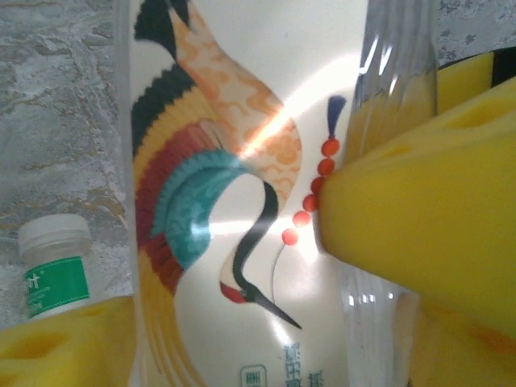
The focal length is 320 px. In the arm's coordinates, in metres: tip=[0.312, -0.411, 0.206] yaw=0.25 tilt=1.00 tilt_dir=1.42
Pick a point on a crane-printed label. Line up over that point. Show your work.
Crane-printed label: pixel (234, 161)
Going straight down, the gripper lands at: (266, 313)
Gap right in the image: about -0.027 m
Gap up in the image: about 0.028 m
Image right, in the arm's axes = (cos(yaw), sin(yaw)) = (cos(0.25), sin(0.25)) = (0.969, 0.247)
Image up, in the arm's axes = (-sin(yaw), cos(yaw)) = (-0.247, 0.969)
Move = gap right * image right + gap up * image up = -0.027 * (0.969, 0.247) + 0.028 * (-0.247, 0.969) = (-0.033, 0.020) m
Goal = tip + move = (0.312, -0.411) + (-0.033, 0.020) = (0.279, -0.391) m
Distance to move = sqrt((-0.033)^2 + 0.020^2) = 0.039 m
Already lined up (within 0.02 m)? 0.039 >= 0.02, so no
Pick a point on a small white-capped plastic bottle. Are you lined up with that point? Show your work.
Small white-capped plastic bottle: pixel (56, 266)
Going straight down, the gripper lands at: (266, 313)
Gap right in the image: about -0.062 m
Gap up in the image: about 0.032 m
Image right, in the arm's axes = (cos(yaw), sin(yaw)) = (cos(0.25), sin(0.25)) = (0.969, 0.247)
Image up, in the arm's axes = (-sin(yaw), cos(yaw)) = (-0.247, 0.969)
Move = gap right * image right + gap up * image up = -0.062 * (0.969, 0.247) + 0.032 * (-0.247, 0.969) = (-0.068, 0.016) m
Goal = tip + move = (0.312, -0.411) + (-0.068, 0.016) = (0.244, -0.395) m
Distance to move = sqrt((-0.068)^2 + 0.016^2) = 0.070 m
Lined up (within 0.02 m)? 0.070 >= 0.02, so no
